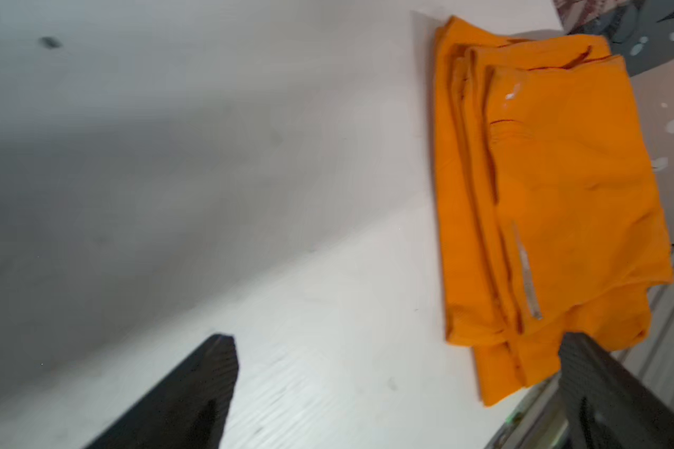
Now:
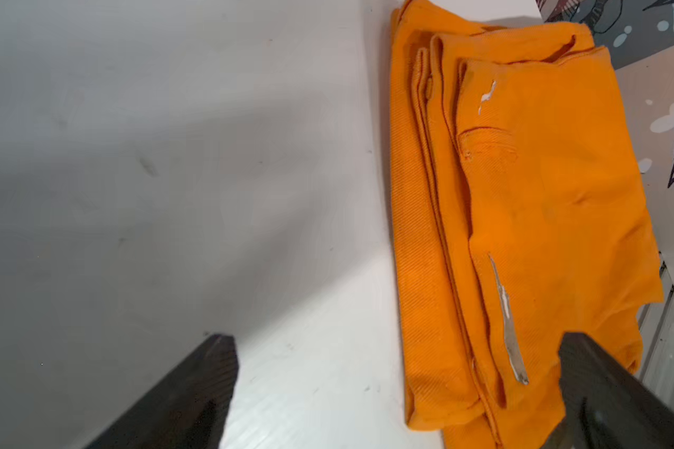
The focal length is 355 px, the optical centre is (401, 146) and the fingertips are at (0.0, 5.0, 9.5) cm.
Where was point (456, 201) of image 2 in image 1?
[485, 177]
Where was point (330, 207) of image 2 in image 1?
[388, 175]
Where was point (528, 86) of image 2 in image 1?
[547, 88]
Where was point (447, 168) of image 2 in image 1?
[478, 151]
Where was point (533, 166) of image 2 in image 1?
[550, 154]
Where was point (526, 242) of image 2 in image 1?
[543, 213]
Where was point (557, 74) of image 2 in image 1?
[573, 78]
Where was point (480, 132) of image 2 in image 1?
[505, 123]
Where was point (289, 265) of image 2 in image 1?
[362, 212]
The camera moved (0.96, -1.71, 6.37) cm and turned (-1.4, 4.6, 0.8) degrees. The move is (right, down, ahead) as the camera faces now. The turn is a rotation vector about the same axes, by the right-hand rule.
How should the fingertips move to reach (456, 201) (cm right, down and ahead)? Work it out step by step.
In image 1: (485, 177)
Lens distortion: small
Without the rotation = (485, 177) rotated by (1.4, -4.6, -0.8) degrees = (456, 167)
Parallax in y = 167 − 201 = -34 px
Pixels from centre = 167 − 146 = 21 px
Depth = (focal length × move down − pixels from centre × move ahead) ÷ parallax = (355 × (-1.71) − 21 × 6.37) ÷ (-34) = (-607.05 − 133.77) ÷ (-34) = -740.82 ÷ (-34) = 21.8 cm
Right of the camera ≈ 3.4 cm
Down from the camera ≈ 3.1 cm
Offset = (right, down, depth) − fingertips = (3.4, 3.1, 21.8) − (0.0, 5.0, 9.5) = (3.4, -1.9, 12.3) cm
Between the fingers? no
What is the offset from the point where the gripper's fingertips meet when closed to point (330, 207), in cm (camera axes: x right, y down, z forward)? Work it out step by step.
In image 1: (388, 175)
Lens distortion: small
Without the rotation = (388, 175) rotated by (1.4, -4.6, -0.8) degrees = (360, 167)
Parallax in y = 167 − 207 = -40 px
Pixels from centre = 167 − 146 = 21 px
Depth = (focal length × move down − pixels from centre × move ahead) ÷ parallax = (355 × (-1.71) − 21 × 6.37) ÷ (-40) = (-607.05 − 133.77) ÷ (-40) = -740.82 ÷ (-40) = 18.5 cm
Right of the camera ≈ -3.7 cm
Down from the camera ≈ 2.9 cm
Offset = (right, down, depth) − fingertips = (-3.7, 2.9, 18.5) − (0.0, 5.0, 9.5) = (-3.7, -2.1, 9.0) cm
Between the fingers? no
